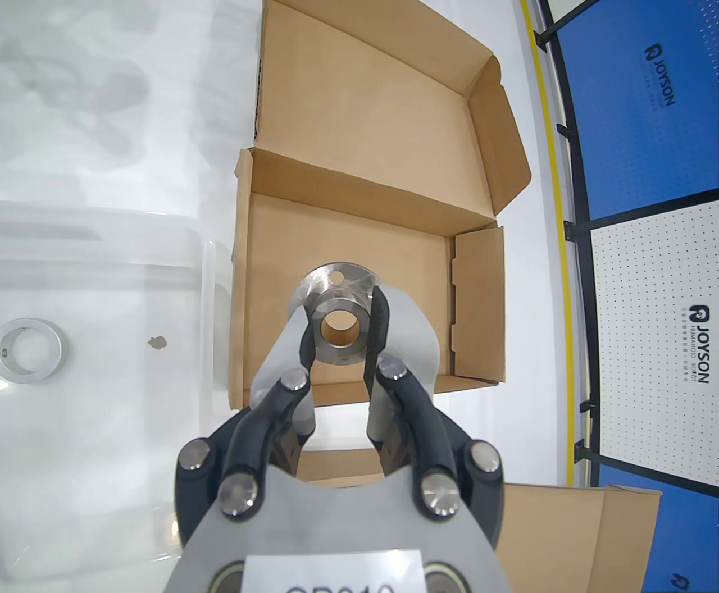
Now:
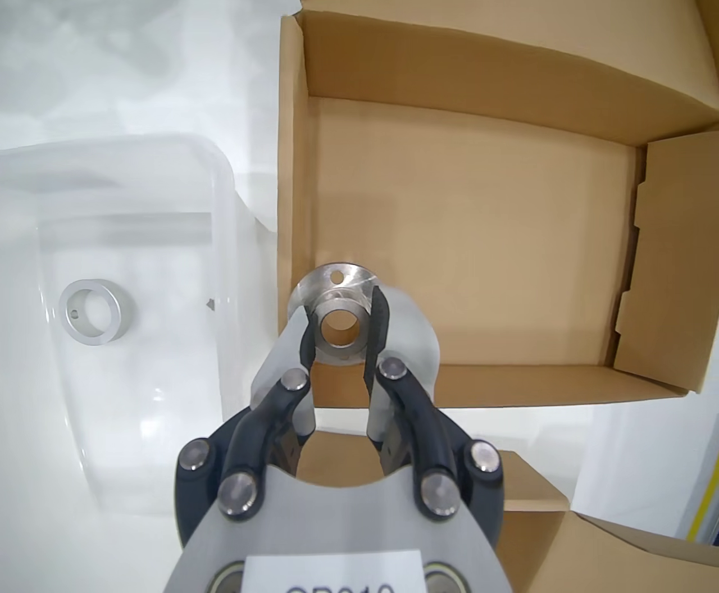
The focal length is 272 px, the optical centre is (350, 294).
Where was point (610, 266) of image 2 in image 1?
[442, 307]
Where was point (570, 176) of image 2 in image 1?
[414, 252]
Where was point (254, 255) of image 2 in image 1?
[195, 302]
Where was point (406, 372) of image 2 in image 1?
on the gripper
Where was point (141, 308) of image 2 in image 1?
[78, 349]
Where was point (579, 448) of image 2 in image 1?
hidden
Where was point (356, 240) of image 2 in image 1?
[279, 291]
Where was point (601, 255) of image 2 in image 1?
[436, 300]
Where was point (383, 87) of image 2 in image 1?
[300, 194]
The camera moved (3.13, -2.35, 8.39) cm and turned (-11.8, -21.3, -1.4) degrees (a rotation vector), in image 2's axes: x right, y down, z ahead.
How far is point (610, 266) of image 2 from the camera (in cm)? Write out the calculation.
Same point in image 1: (442, 307)
Lens distortion: too large to triangulate
Depth ~ 23.1 cm
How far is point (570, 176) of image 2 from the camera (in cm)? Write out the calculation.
Same point in image 1: (414, 252)
Lens distortion: too large to triangulate
Depth ~ 21.9 cm
